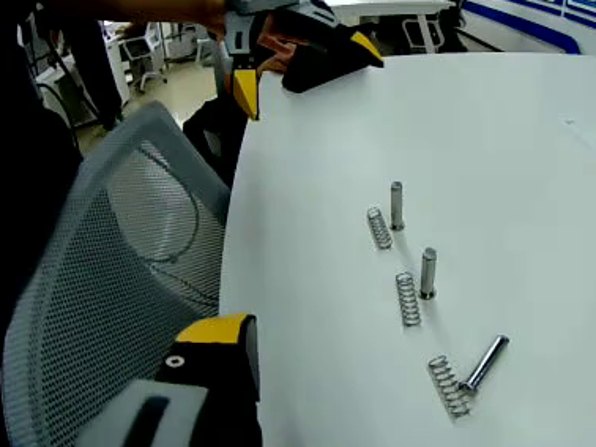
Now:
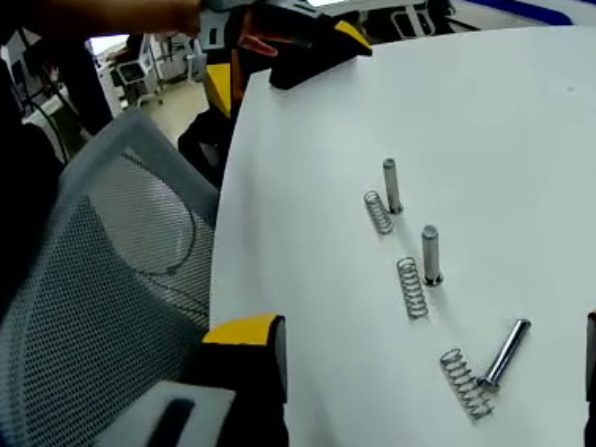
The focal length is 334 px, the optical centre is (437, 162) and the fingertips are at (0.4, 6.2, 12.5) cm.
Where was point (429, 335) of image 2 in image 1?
[420, 342]
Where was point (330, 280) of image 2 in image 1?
[332, 286]
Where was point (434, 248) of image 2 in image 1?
[431, 267]
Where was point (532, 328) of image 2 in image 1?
[510, 343]
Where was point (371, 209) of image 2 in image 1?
[373, 224]
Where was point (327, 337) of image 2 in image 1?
[327, 337]
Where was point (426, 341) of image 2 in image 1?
[417, 348]
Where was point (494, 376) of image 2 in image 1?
[474, 382]
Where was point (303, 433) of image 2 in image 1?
[277, 431]
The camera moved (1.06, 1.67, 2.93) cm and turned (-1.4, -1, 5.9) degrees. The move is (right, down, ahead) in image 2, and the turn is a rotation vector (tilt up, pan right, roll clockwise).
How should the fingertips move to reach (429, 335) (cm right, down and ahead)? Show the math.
In image 1: (420, 342)
Lens distortion: large, but it mostly cancels out here
Without the rotation = (420, 342) rotated by (1.4, 1, -5.9) degrees = (444, 332)
Disparity in x = 444 - 429 = 15 px
Pixels from centre = 444 - 437 = 7 px
Depth = (focal length × move right - pixels from centre × move ahead) / disparity = (334 × 1.06 - 7 × 2.93) / 15 = (354.04 - 20.51) / 15 = 333.53 / 15 = 22.2 cm
Right of the camera ≈ -0.6 cm
Down from the camera ≈ 12.7 cm
Offset = (right, down, depth) - fingertips = (-0.6, 12.7, 22.2) - (0.4, 6.2, 12.5) = (-1.0, 6.5, 9.7) cm
Between the fingers? no
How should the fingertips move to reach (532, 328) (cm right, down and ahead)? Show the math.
In image 1: (510, 343)
Lens distortion: too large to triangulate
Estimated depth ≈ 21.6 cm
Right of the camera ≈ 7.0 cm
Down from the camera ≈ 12.2 cm
Offset = (right, down, depth) - fingertips = (7.0, 12.2, 21.6) - (0.4, 6.2, 12.5) = (6.6, 6.0, 9.1) cm
Between the fingers? no
